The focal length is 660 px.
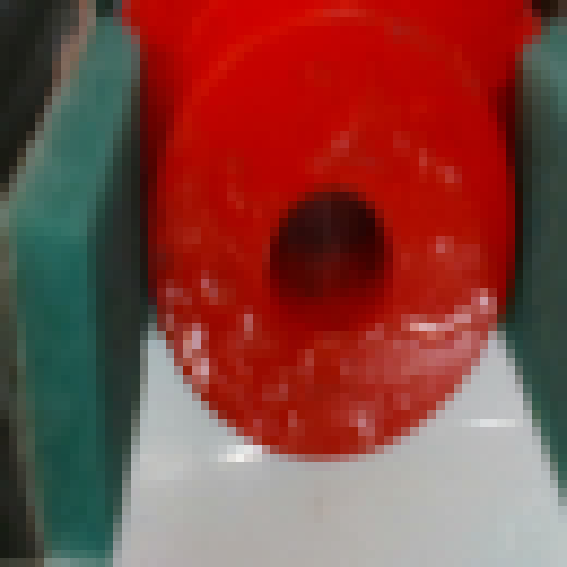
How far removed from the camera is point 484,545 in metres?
0.418

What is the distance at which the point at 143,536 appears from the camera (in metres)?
0.413

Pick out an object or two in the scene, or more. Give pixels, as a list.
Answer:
- red gear (300,196)

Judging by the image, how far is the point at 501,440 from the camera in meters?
0.397

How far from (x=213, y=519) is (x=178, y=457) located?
5.1cm

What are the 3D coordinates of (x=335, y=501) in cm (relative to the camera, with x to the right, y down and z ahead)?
(3.4, 14.0, 40.7)

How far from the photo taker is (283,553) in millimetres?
417

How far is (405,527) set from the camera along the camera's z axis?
41.4cm

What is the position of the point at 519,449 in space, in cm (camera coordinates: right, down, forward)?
(15.2, 10.7, 40.1)

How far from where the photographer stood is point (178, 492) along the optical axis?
404 millimetres

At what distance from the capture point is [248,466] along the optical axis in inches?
15.70

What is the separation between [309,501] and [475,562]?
12.8 centimetres

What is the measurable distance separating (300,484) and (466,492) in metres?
0.109

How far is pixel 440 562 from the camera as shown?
421 mm
